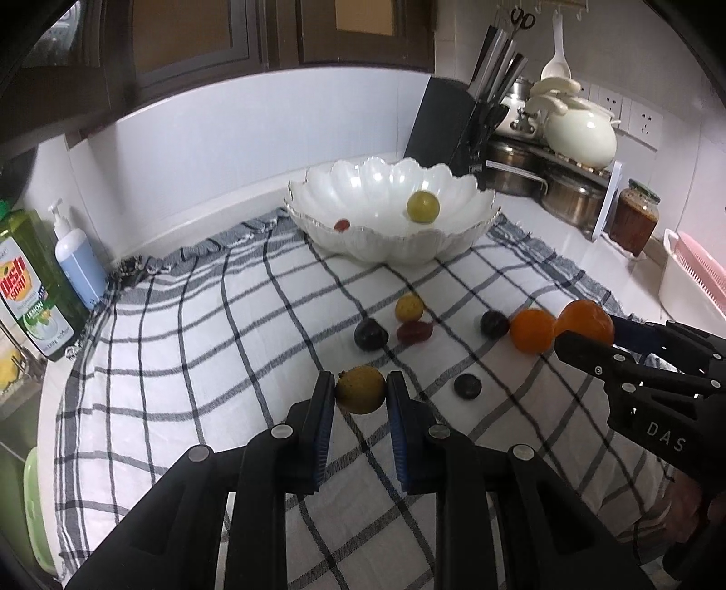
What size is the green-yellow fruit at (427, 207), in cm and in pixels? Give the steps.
Physical span ≈ 4.8 cm
Edges: (406, 204), (440, 210)
Span in pixels = √((440 − 406)² + (210 − 204)²) = 35 px
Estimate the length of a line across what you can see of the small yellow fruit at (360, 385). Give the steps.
Physical span ≈ 2.2 cm
Edges: (360, 366), (360, 415)
Span in pixels = 415 − 366 = 49 px
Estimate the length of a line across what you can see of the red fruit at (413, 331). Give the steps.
Physical span ≈ 3.4 cm
Edges: (396, 336), (433, 327)
Span in pixels = √((433 − 396)² + (336 − 327)²) = 38 px
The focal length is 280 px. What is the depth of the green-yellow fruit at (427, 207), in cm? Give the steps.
Depth = focal length × physical span / span in pixels = 280 × 4.8 / 35 = 38.4 cm
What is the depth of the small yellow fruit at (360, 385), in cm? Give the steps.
Depth = focal length × physical span / span in pixels = 280 × 2.2 / 49 = 12.6 cm
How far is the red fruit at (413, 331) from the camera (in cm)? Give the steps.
Depth = focal length × physical span / span in pixels = 280 × 3.4 / 38 = 25.1 cm
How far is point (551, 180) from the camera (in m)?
0.421
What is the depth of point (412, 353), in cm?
23.6
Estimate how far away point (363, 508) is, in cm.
14.7
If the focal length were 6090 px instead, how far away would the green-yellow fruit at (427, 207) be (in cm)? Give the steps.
Depth = focal length × physical span / span in pixels = 6090 × 4.8 / 35 = 835.2 cm
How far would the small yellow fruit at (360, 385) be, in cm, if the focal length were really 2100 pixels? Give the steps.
Depth = focal length × physical span / span in pixels = 2100 × 2.2 / 49 = 94.3 cm
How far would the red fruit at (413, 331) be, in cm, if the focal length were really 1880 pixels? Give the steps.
Depth = focal length × physical span / span in pixels = 1880 × 3.4 / 38 = 168.2 cm
